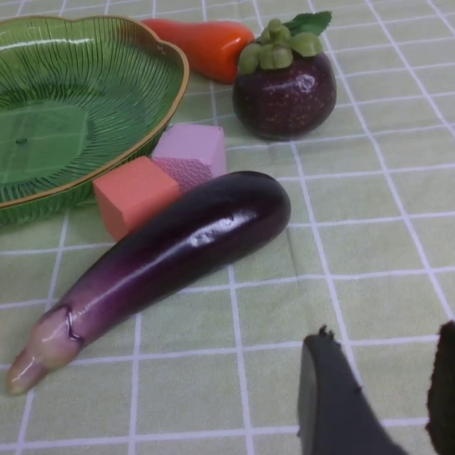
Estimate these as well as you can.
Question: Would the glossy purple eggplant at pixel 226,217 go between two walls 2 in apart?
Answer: Yep.

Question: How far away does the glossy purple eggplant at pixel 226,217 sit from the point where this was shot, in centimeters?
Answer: Approximately 27.9 cm.

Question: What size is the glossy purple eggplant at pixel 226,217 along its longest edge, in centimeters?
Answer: Approximately 14.6 cm.

